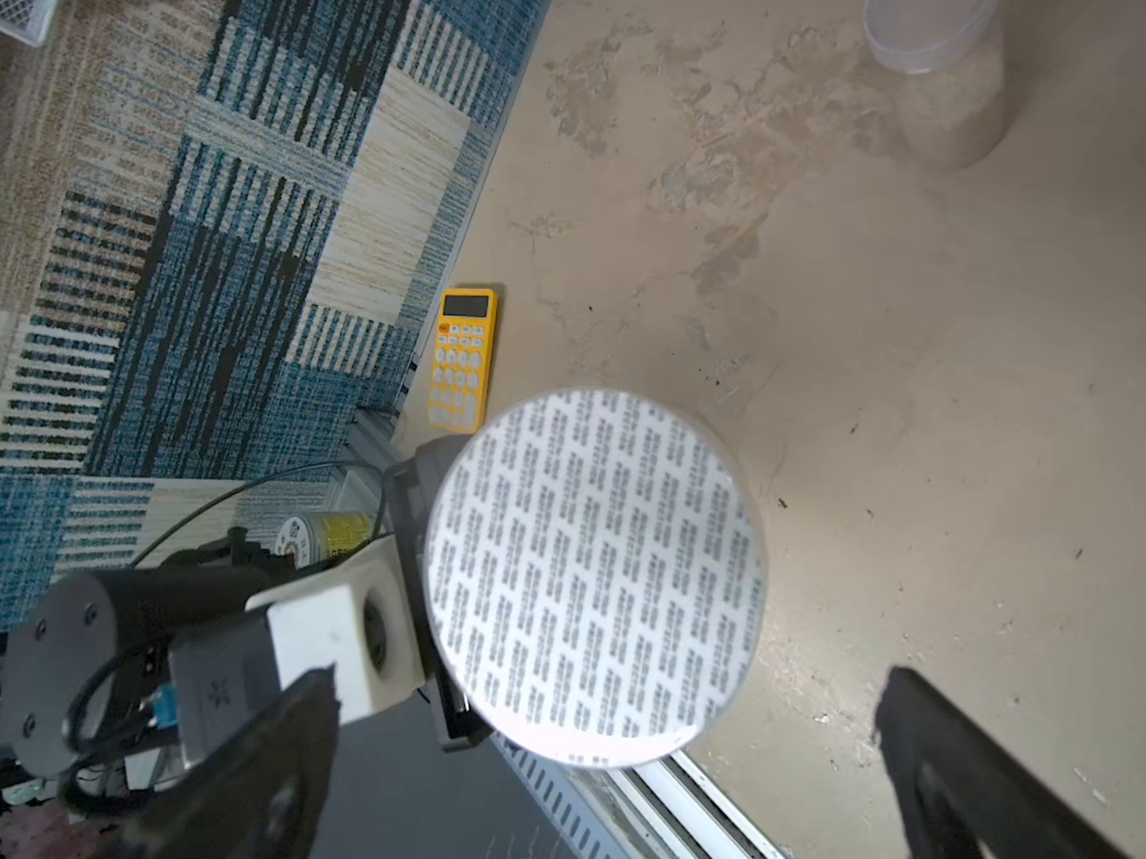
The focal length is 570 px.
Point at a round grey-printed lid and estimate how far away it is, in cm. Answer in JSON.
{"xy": [593, 576], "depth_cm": 13.0}
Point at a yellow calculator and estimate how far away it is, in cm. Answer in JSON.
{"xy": [464, 329], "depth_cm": 58.9}
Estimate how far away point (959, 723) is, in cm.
7.8
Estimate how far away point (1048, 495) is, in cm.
29.9
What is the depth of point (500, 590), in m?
0.135
